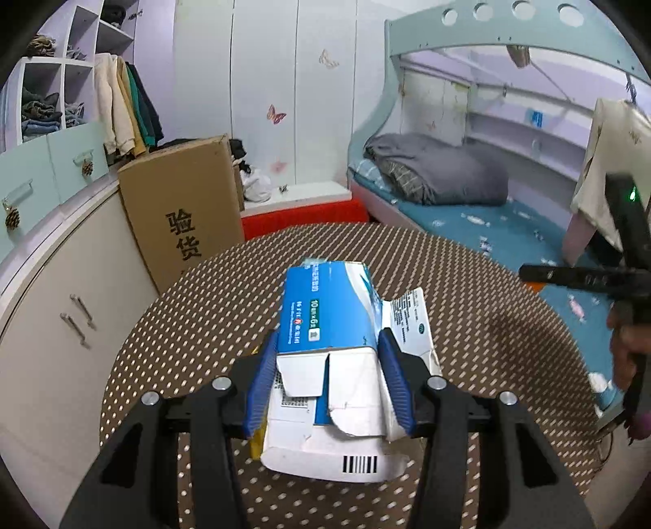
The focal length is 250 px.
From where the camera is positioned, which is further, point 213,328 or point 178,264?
point 178,264

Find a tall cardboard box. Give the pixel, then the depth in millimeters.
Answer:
[183,212], 820 millimeters

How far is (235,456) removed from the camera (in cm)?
14.4

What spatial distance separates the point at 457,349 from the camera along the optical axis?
0.22m

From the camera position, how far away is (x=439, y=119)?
1.64 m

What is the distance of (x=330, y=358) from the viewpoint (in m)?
0.11

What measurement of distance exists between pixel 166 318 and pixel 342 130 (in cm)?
164.9

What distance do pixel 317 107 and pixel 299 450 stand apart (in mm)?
1720

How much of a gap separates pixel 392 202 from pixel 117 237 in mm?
1312

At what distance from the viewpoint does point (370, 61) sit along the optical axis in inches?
48.83

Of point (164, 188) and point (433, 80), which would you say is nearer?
point (164, 188)

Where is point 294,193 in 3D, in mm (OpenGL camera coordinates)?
(-204, 482, -1490)

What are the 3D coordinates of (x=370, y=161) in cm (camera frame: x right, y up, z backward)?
(28.8, 74.0, -155.4)

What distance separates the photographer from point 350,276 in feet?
0.47

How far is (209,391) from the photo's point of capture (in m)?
0.07

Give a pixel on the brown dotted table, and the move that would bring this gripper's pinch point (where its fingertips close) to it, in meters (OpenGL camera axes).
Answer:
[467,305], offset (0.172, -0.007, -0.141)

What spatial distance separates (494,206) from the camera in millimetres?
1356

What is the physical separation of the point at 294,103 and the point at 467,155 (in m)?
1.13

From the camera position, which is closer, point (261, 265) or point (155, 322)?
point (155, 322)
